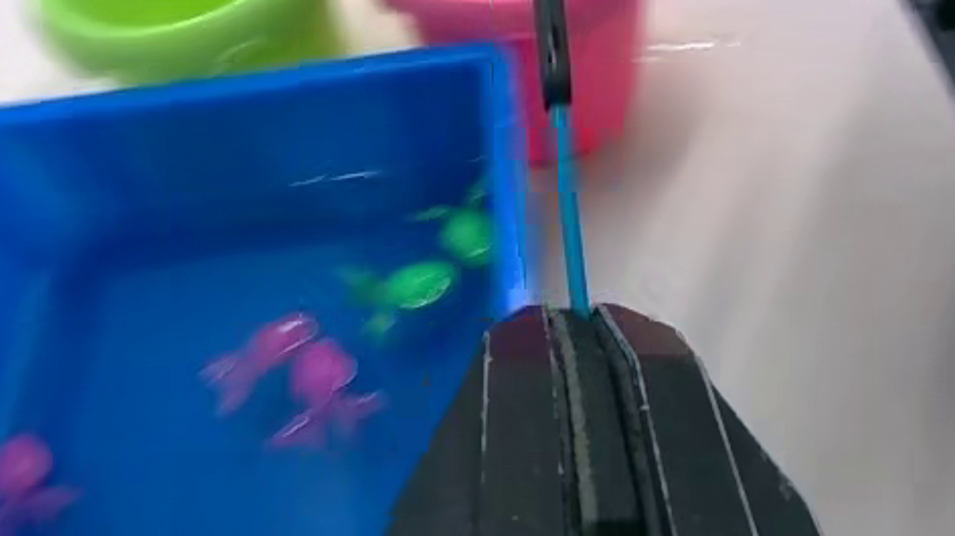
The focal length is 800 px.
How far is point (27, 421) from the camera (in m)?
0.272
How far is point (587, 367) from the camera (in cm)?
7.4
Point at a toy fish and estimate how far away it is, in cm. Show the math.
Location: (237, 371)
Opposite edges: (217, 390), (315, 322)
Span in the image = √((315 - 217)² + (390 - 322)²) = 119 px
Real span ≈ 4.2 cm
Distance = focal length × real span / span in the image = 800 × 4.2 / 119 = 28.2 cm
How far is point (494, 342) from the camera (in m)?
0.075
